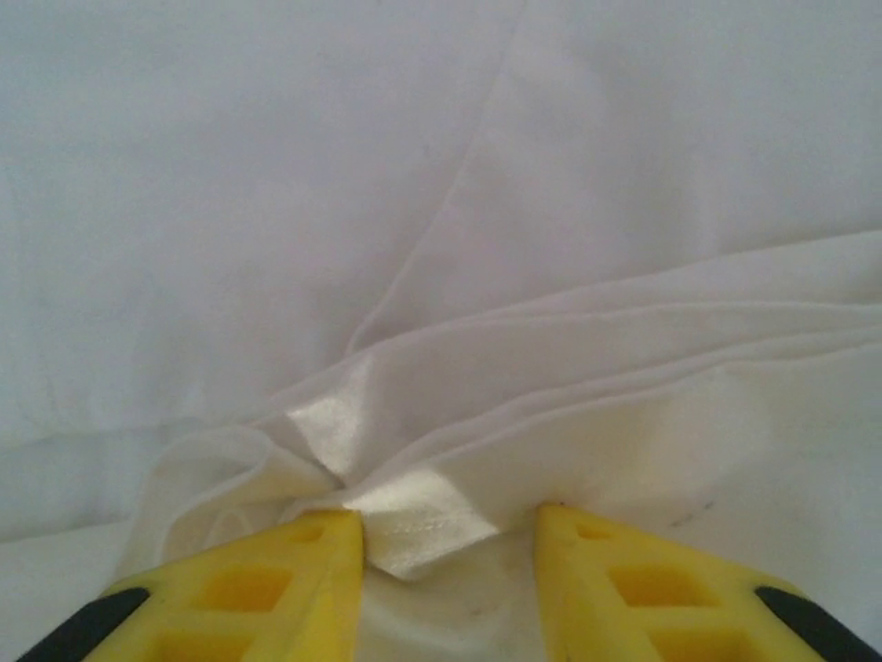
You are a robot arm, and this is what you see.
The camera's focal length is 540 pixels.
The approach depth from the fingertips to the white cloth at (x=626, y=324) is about 1.9cm.
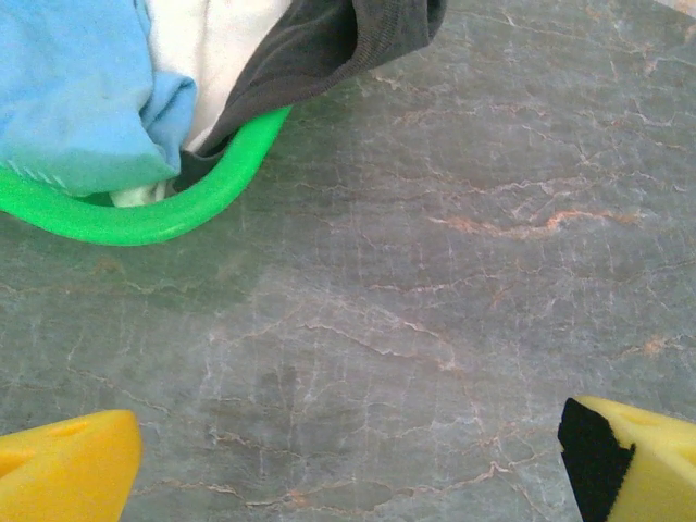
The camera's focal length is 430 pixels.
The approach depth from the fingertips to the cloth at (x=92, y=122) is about 13.0cm.
